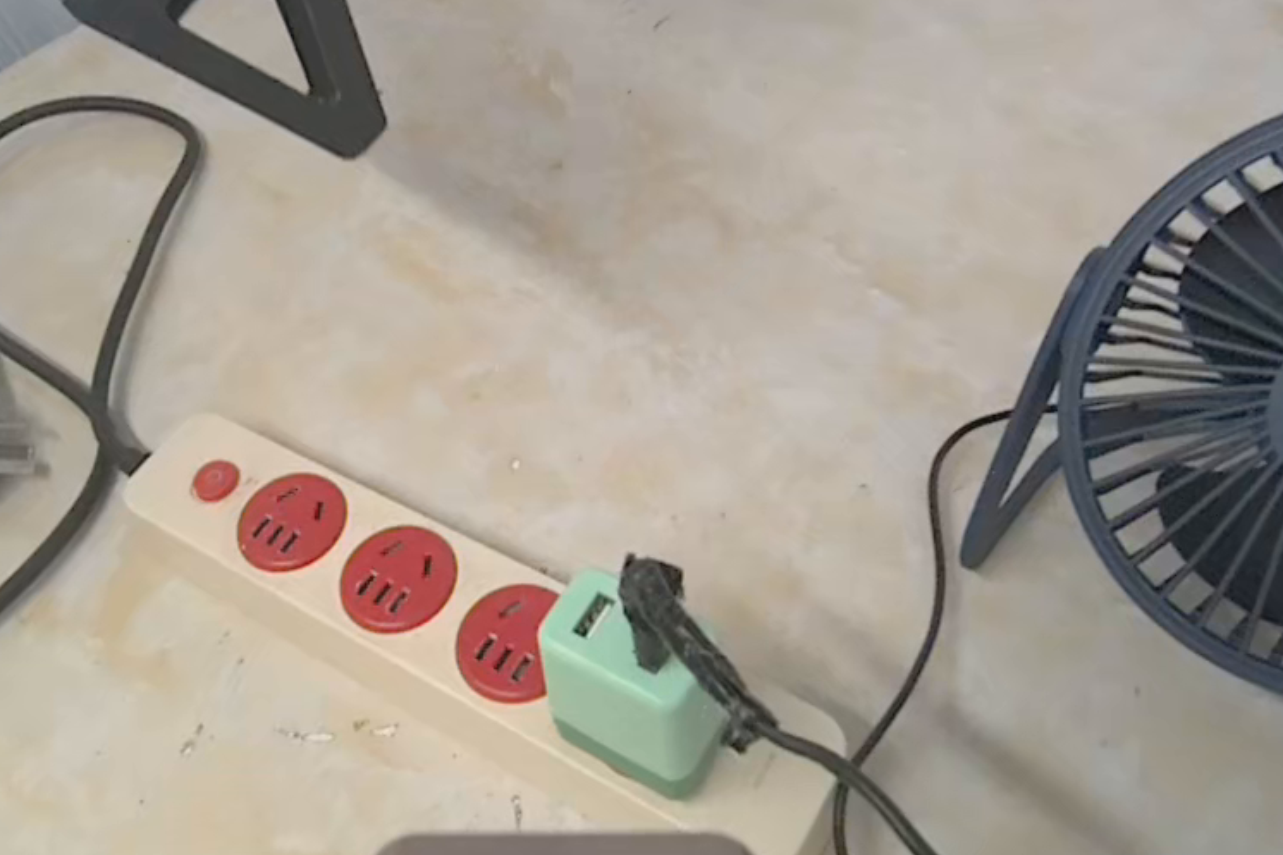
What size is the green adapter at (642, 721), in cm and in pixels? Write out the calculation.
Actual size ≈ 5.5 cm
Endpoints: (552, 610), (697, 787)
Apparent size = √((697 − 552)² + (787 − 610)²) = 229 px
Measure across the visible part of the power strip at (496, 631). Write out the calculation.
Actual size ≈ 5.0 cm
Endpoints: (440, 730), (531, 570)
Apparent size = √((531 − 440)² + (730 − 570)²) = 184 px
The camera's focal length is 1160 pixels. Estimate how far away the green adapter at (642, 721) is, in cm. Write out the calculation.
Depth = focal length × actual size / apparent size = 1160 × 5.5 / 229 = 27.9 cm
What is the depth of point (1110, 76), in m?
0.45
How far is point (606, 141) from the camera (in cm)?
48.9
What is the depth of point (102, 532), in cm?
41.5
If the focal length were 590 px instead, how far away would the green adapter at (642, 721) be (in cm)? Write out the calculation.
Depth = focal length × actual size / apparent size = 590 × 5.5 / 229 = 14.2 cm
